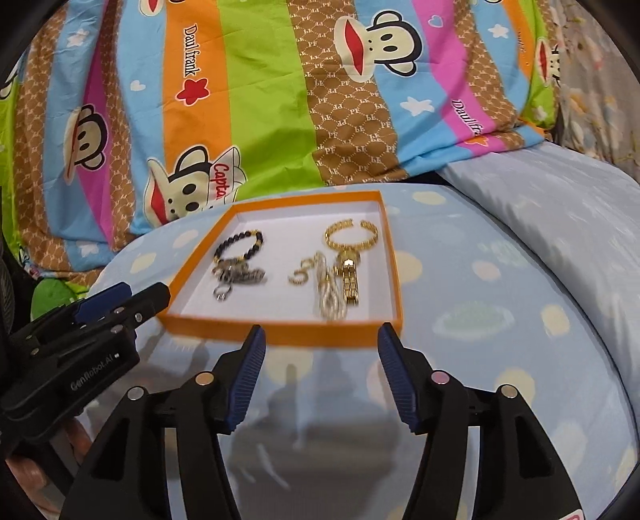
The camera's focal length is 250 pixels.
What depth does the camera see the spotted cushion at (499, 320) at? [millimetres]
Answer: approximately 160 mm
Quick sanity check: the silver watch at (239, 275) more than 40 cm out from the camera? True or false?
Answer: false
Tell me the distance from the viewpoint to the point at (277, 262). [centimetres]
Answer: approximately 26.1 cm
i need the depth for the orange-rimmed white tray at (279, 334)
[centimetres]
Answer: approximately 16.6 cm
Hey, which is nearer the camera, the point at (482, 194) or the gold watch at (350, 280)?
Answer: the gold watch at (350, 280)
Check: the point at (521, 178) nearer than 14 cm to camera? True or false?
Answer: false
